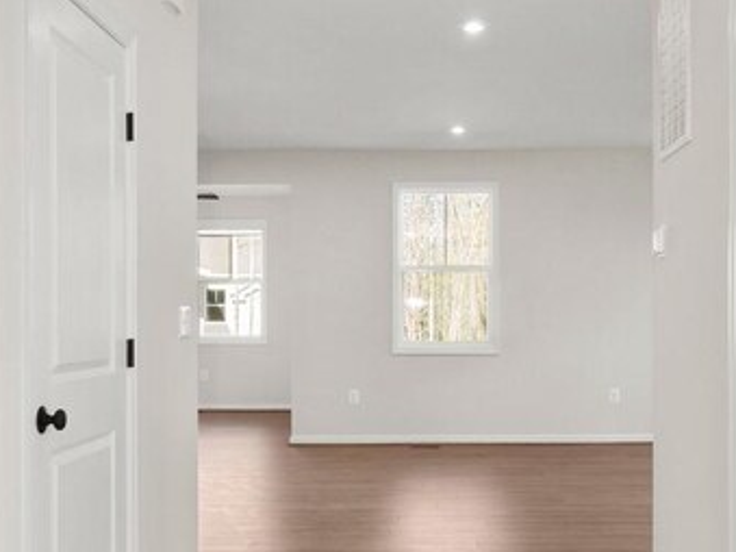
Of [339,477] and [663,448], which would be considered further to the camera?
[339,477]

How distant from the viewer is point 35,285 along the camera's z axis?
7.27ft

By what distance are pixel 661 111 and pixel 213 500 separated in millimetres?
3776

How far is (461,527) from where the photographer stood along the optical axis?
4.92m

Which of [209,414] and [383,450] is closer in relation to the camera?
[383,450]

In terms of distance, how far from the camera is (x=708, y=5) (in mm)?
2906

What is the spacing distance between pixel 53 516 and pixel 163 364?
39.2 inches

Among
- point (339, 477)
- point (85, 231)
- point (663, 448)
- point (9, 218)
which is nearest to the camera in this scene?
point (9, 218)

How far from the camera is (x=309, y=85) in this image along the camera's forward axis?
6144 mm

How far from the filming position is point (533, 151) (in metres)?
8.43

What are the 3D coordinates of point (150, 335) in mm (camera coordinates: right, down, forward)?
(-737, 206, 3112)

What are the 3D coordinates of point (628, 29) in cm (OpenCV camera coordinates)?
(141, -132, 484)

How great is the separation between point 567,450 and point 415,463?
151 centimetres

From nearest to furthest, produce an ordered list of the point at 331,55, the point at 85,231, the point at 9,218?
the point at 9,218
the point at 85,231
the point at 331,55

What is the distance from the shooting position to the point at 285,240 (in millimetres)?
11604

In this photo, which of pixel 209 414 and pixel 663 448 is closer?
pixel 663 448

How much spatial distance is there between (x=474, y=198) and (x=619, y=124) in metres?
1.67

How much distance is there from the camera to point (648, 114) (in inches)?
271

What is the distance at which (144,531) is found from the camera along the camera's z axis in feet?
9.90

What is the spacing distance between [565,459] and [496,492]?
5.08 feet

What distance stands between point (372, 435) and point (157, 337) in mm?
5328

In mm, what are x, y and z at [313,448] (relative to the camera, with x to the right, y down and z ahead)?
(-481, 1552, 8046)

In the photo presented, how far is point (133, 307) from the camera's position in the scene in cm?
292
